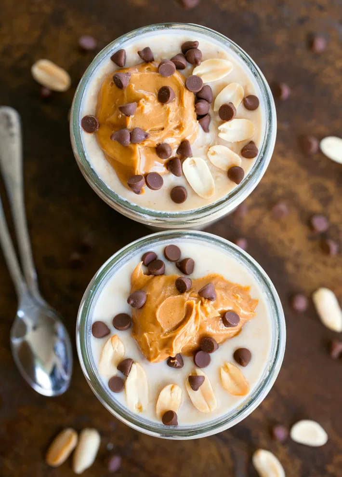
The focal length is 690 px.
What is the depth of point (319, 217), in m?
0.317
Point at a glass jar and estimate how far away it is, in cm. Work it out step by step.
Location: (138, 418)
Opposite edges: (78, 317), (282, 357)
Size in pixels = √((282 - 78)² + (357 - 317)²) = 208 px
Physical size ≈ 8.1 cm
Distance = focal length × physical size / size in pixels = 690 × 8.1 / 208 = 26.9 cm
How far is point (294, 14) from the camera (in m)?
0.322
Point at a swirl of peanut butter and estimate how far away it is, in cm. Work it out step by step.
Location: (185, 314)
Opposite edges: (133, 321), (257, 302)
Size in pixels = √((257 - 133)² + (321 - 302)²) = 125 px
Physical size ≈ 4.7 cm
Distance = focal length × physical size / size in pixels = 690 × 4.7 / 125 = 25.9 cm
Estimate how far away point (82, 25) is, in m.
0.319
